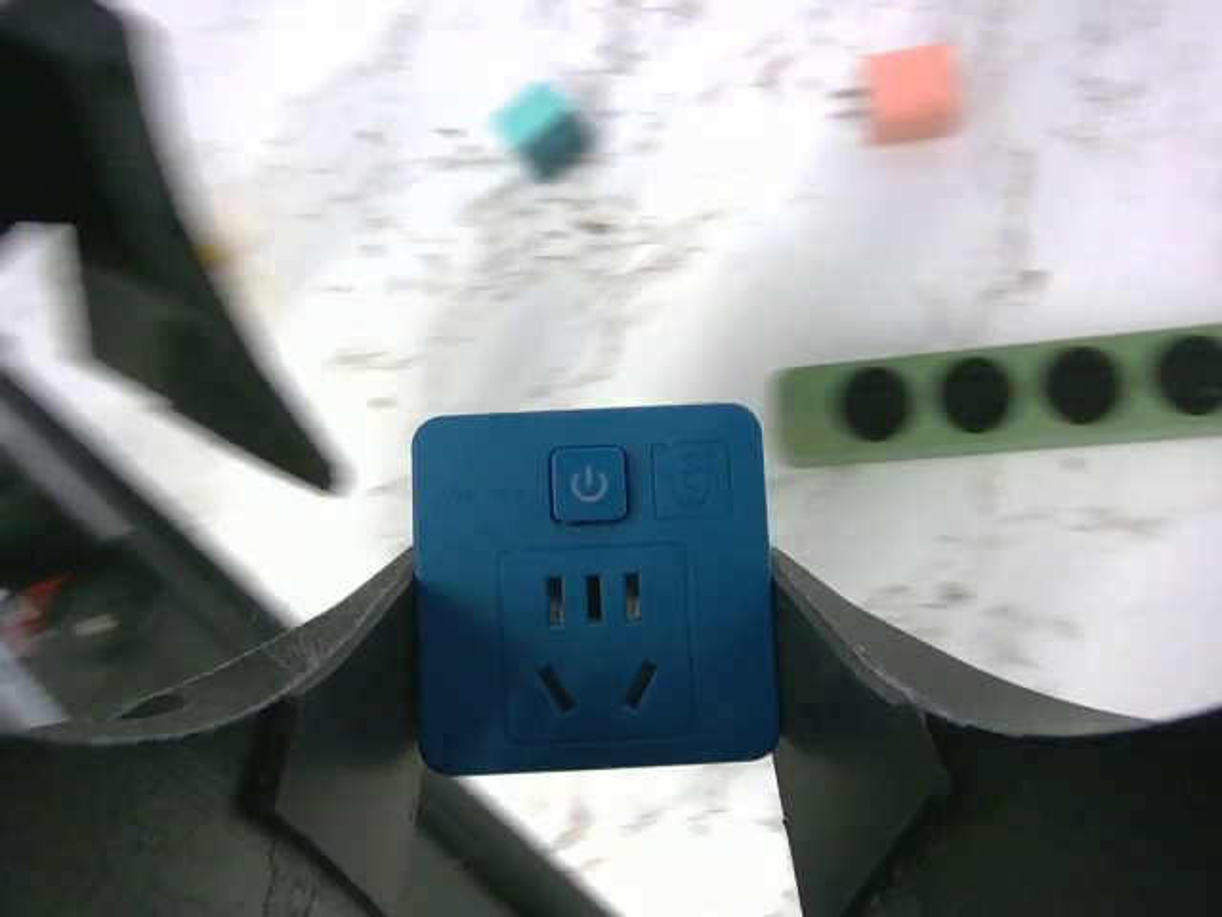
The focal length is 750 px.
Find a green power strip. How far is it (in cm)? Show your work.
Position in the image: (1142, 386)
Edges: (997, 348), (1007, 449)
Size in the image = sqrt((1007 - 997)^2 + (449 - 348)^2) = 101 px
Real size ≈ 4.7 cm
Distance = focal length * real size / size in the image = 750 * 4.7 / 101 = 34.9 cm
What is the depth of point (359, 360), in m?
0.470
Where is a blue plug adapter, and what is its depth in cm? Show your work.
Position in the image: (596, 564)
Edges: (584, 412), (601, 767)
Size in the image = sqrt((601 - 584)^2 + (767 - 412)^2) = 355 px
Real size ≈ 5.7 cm
Distance = focal length * real size / size in the image = 750 * 5.7 / 355 = 12.0 cm
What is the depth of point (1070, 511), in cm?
35.2
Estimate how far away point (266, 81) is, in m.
0.533
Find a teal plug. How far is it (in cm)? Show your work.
Position in the image: (541, 125)
Edges: (514, 98), (574, 162)
Size in the image = sqrt((574 - 514)^2 + (162 - 98)^2) = 88 px
Real size ≈ 5.1 cm
Distance = focal length * real size / size in the image = 750 * 5.1 / 88 = 43.5 cm
